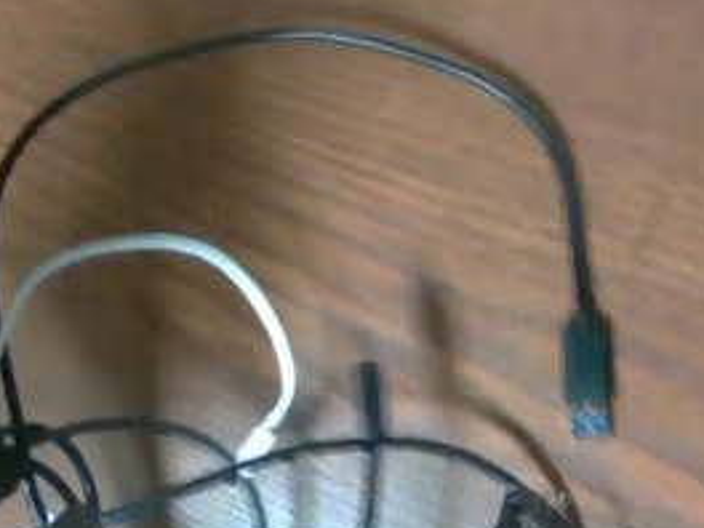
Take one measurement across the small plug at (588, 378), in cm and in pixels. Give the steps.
True span ≈ 4.2 cm
Edge pixels: (588, 313), (588, 436)
Apparent span = 436 − 313 = 123 px
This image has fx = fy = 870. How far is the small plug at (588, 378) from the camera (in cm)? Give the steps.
Depth = focal length × true span / apparent span = 870 × 4.2 / 123 = 29.7 cm
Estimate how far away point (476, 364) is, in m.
0.31
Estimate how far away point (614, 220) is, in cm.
29.9
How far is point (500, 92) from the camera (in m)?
0.32
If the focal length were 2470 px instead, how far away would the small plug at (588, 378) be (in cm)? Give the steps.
Depth = focal length × true span / apparent span = 2470 × 4.2 / 123 = 84.3 cm
